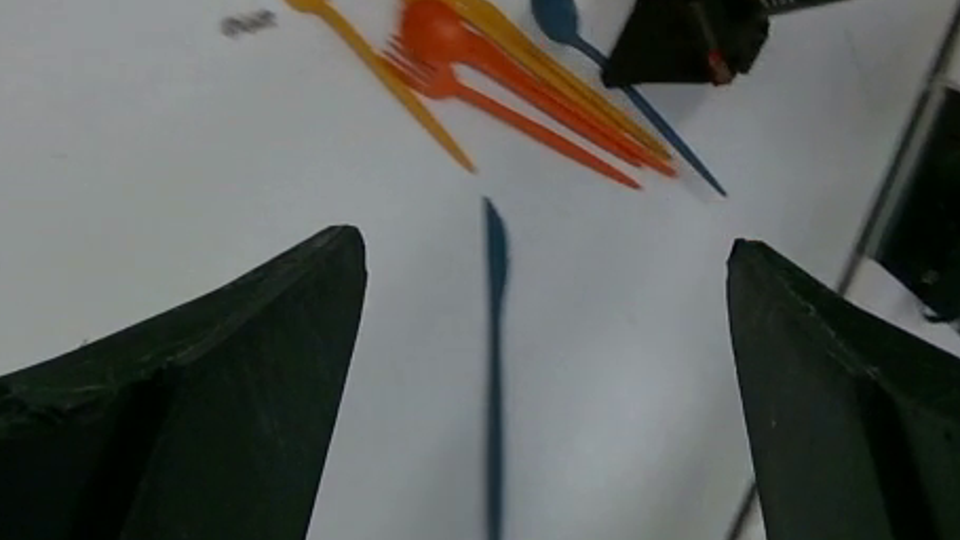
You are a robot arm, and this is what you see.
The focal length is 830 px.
How far should I advance the hand so its fingertips are level with the orange spoon at [435, 34] in inches? Answer in JSON.
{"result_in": 11.3}
How far in front of the tool tip does the dark blue spoon at [553, 1] sit along the approach axis, ignoring sideways offset in inches? Answer in JSON.
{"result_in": 13.4}
Left of the end effector or right of it, where's the fork at [435, 81]? Answer in JSON.
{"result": "left"}
Side offset from my fingertips to the orange spoon at [435, 34] in inches? Answer in JSON. Count right as positive.
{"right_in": -3.1}
Tell me the distance from the camera to the fork at [435, 81]. Use inches. Answer in JSON.
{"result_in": 19.3}
